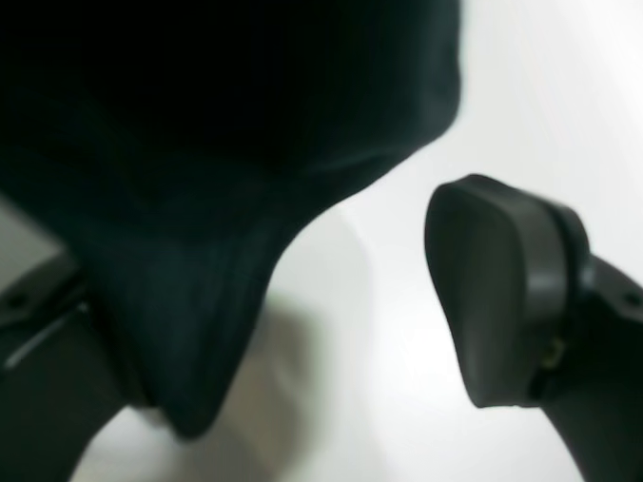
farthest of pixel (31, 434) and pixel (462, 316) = Pixel (462, 316).
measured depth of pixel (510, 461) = 0.147 m.
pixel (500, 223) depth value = 0.080 m.
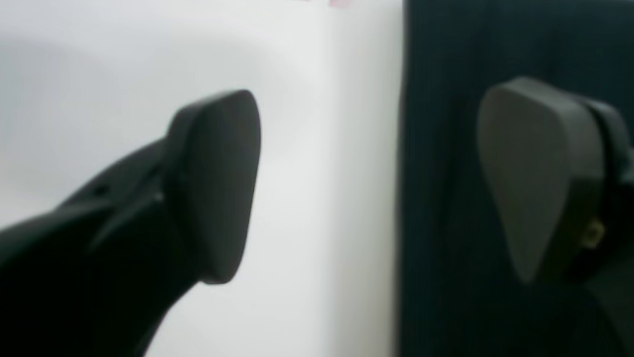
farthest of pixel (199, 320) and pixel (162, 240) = Pixel (199, 320).
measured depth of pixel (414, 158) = 0.170 m.
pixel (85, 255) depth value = 0.071 m.
